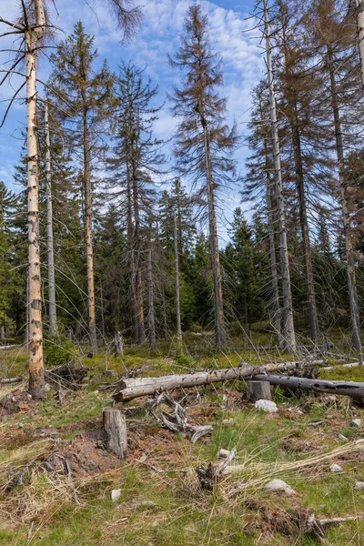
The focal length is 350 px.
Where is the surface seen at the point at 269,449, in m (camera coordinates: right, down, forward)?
(1.03, 2.07, 4.14)

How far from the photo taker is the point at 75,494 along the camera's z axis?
334cm

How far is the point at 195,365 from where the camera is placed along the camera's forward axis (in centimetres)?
932

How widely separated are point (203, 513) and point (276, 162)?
12.6 meters

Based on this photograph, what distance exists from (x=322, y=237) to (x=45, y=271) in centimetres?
1345

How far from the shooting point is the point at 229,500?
3.03 metres

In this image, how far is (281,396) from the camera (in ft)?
22.9

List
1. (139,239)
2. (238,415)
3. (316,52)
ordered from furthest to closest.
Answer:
(139,239) → (316,52) → (238,415)

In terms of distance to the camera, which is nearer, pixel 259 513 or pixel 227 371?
pixel 259 513

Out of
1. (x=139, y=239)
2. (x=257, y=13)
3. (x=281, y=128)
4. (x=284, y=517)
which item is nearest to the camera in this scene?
(x=284, y=517)

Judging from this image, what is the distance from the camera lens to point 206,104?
17.4m

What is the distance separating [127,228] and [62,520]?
19253mm

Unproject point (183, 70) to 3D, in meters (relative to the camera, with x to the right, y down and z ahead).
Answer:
(0.07, -10.08, 17.62)

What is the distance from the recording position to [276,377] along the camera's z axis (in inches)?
275

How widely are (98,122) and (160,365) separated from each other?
41.5 feet

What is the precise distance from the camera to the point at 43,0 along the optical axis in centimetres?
877

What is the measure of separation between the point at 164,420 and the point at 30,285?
4.57 metres

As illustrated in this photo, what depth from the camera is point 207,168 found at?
16.9 m

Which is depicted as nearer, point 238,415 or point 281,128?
point 238,415

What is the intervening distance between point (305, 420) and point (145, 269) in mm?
14789

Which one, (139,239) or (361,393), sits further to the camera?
(139,239)

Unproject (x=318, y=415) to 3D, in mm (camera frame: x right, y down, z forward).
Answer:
(2183, 2286, 5680)

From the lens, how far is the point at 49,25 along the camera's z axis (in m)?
7.56
